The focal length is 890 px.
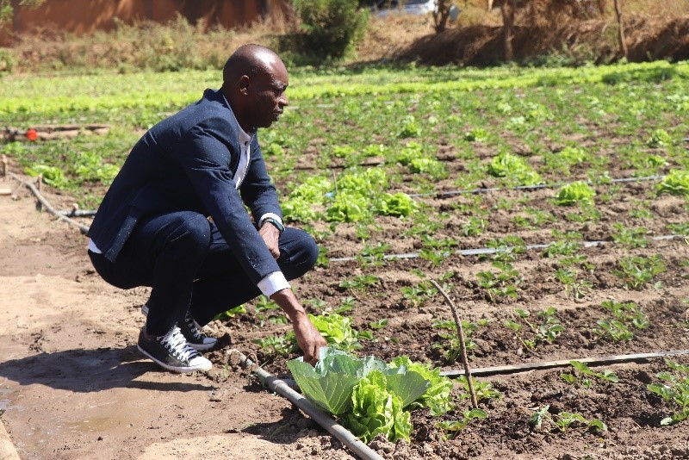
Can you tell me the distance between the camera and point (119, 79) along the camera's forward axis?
2764 centimetres

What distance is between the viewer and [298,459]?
344 cm

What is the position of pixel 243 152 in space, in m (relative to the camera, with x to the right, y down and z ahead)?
(-0.50, -0.38, 4.38)

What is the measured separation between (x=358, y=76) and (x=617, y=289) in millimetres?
21830

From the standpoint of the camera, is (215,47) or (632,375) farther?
(215,47)

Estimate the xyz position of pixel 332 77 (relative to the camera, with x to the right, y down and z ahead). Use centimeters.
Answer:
(-34, -448, 2612)

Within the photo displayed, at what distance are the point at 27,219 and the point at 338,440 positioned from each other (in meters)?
5.73

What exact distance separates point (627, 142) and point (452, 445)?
327 inches

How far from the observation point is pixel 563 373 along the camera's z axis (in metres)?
4.16

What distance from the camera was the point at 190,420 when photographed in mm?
3961

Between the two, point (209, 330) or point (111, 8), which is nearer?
point (209, 330)

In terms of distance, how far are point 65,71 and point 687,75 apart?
2088cm

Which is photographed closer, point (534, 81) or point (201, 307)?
point (201, 307)

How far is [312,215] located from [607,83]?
13108 mm

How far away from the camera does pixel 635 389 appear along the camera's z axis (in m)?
3.98

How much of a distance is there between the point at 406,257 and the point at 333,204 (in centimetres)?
153

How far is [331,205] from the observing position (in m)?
8.24

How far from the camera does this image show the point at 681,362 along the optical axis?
425cm

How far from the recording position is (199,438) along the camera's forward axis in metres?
3.74

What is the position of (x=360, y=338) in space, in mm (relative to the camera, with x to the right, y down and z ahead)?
(86, 584, 4797)

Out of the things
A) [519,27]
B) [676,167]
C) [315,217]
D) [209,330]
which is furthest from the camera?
[519,27]

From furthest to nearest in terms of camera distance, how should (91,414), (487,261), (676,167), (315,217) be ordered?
(676,167), (315,217), (487,261), (91,414)

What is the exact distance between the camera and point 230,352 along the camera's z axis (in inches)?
187
